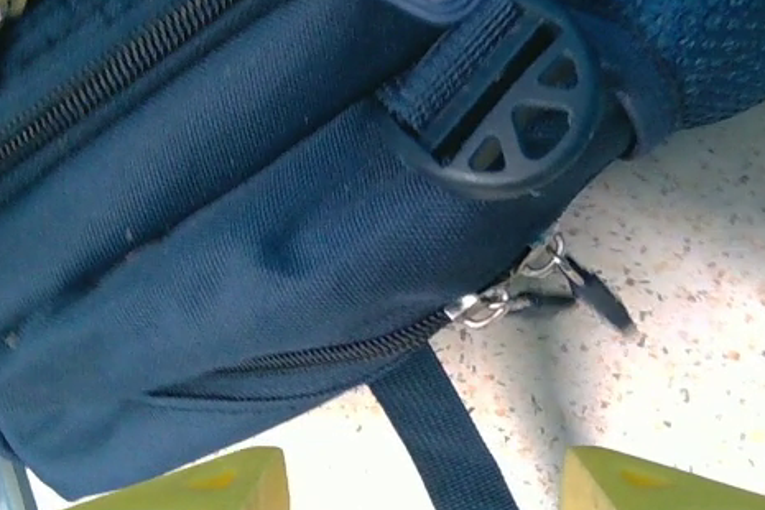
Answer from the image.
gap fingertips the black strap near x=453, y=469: 10.4cm
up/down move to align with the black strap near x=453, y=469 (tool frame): 7.4cm down
